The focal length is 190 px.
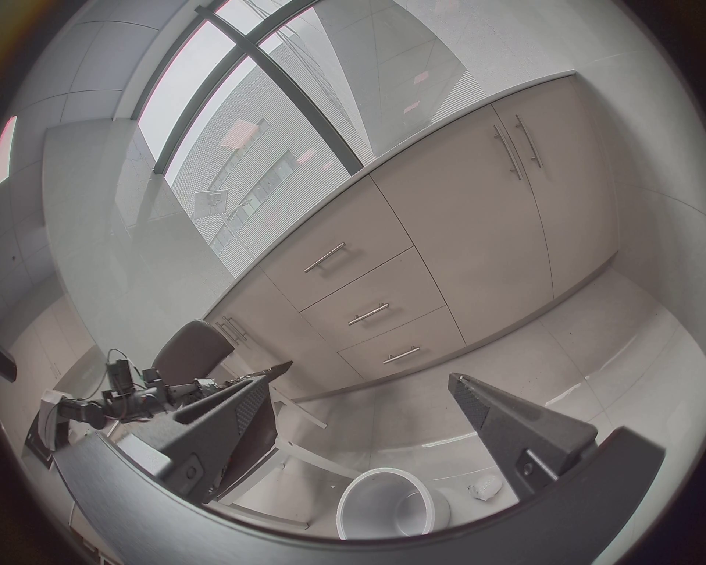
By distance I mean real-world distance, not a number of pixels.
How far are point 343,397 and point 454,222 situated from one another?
3.189ft

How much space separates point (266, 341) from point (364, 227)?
64.3 centimetres

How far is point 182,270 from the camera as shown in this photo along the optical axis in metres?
0.991

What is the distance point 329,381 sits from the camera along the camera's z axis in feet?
2.736

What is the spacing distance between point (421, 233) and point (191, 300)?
132.8 cm

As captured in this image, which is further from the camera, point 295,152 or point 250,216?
point 250,216

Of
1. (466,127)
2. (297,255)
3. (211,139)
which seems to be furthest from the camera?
(211,139)

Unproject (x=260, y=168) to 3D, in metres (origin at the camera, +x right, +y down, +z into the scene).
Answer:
(-0.505, -0.615, 0.876)

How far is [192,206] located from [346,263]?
132.9 centimetres

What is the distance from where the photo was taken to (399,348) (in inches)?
26.46

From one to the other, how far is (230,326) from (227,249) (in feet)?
2.235

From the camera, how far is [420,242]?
0.484 meters

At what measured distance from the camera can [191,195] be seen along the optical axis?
39.95 inches

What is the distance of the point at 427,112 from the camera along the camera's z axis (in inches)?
25.86

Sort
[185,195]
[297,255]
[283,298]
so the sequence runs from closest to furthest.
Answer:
[297,255] < [283,298] < [185,195]

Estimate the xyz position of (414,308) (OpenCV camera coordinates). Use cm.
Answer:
(19.4, 8.2, 58.1)

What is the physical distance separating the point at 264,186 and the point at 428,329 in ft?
3.491

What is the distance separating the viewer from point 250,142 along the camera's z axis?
80.4cm

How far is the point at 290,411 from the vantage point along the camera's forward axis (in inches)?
42.00

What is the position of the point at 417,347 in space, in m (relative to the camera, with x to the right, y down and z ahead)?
(0.236, 0.238, 0.657)

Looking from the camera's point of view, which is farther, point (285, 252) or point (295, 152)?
point (295, 152)

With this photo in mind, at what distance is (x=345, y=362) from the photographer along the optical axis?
0.752 metres

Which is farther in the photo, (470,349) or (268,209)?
(268,209)
